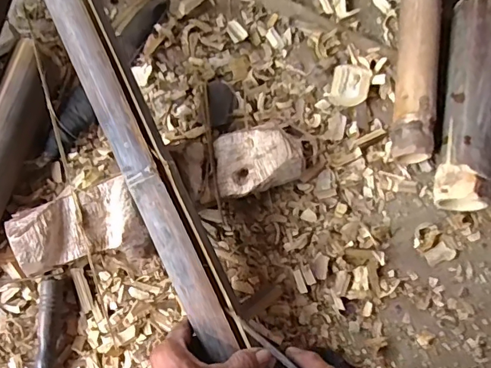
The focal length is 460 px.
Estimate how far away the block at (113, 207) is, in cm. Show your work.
Edges: (13, 256), (302, 148)
Physical size ≈ 35.1 cm
Size in pixels = √((302 - 13)² + (256 - 148)²) = 309 px
Distance = focal length × physical size / size in pixels = 460 × 35.1 / 309 = 52.3 cm
